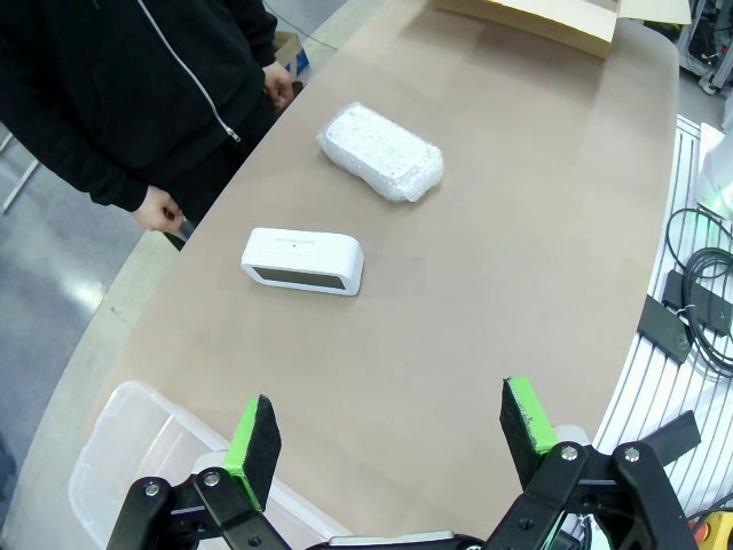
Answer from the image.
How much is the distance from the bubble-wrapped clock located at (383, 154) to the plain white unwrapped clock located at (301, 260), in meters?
about 0.174 m
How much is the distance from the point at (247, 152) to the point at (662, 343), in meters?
about 0.814 m
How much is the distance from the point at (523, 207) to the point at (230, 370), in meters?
about 0.427 m
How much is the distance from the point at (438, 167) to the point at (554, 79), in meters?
about 0.295 m
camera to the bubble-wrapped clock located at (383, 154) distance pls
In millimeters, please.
about 506 mm
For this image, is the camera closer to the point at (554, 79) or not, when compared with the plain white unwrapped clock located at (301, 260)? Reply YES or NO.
NO
